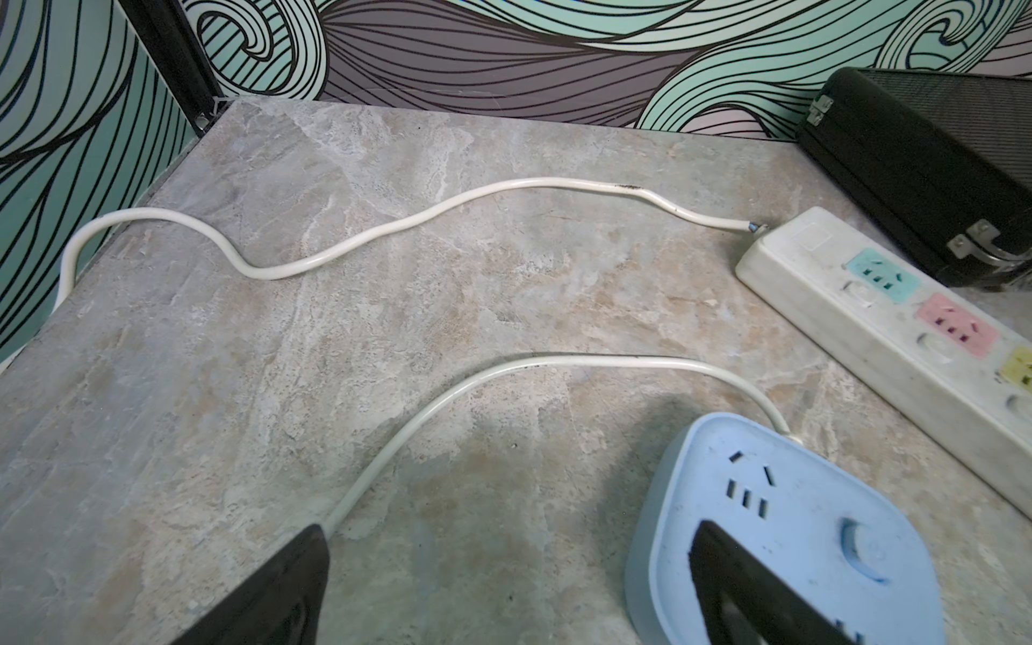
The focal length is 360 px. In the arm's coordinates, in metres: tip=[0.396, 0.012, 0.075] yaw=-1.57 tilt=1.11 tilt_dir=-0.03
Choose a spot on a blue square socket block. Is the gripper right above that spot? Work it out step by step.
Blue square socket block: at (872, 267)
Going straight down, the gripper lands at: (500, 565)
Offset right in the image ≈ 0.233 m
Offset up in the image ≈ 0.149 m
Image right, in the arm's axes = (cos(yaw), sin(yaw)) = (cos(-1.57), sin(-1.57)) = (0.001, -1.000)
Image up, in the arm's axes = (-sin(yaw), cos(yaw)) = (1.000, 0.001)
Move = offset right * image right + offset up * image up = 0.233 * (0.001, -1.000) + 0.149 * (1.000, 0.001) = (0.149, -0.233) m
Goal = tip + move = (0.396, 0.012) + (0.149, -0.233) = (0.545, -0.221) m
Distance to move = sqrt(0.149^2 + (-0.233)^2) = 0.277 m
Lined up (within 0.02 m)? 0.277 >= 0.02, so no
